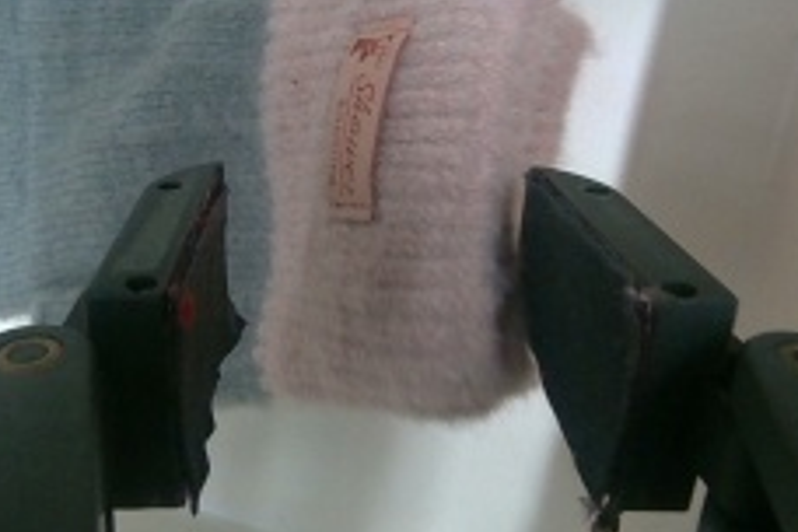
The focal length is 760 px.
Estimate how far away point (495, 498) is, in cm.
17.8
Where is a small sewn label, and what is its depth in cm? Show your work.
Location: (362, 75)
Edge pixels: (340, 219), (379, 23)
Apparent span = sqrt((379 - 340)^2 + (219 - 23)^2) = 200 px
True span: about 3.3 cm
Distance from the camera = focal length * true span / apparent span = 760 * 3.3 / 200 = 12.5 cm
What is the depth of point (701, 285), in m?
0.074
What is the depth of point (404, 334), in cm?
12.5
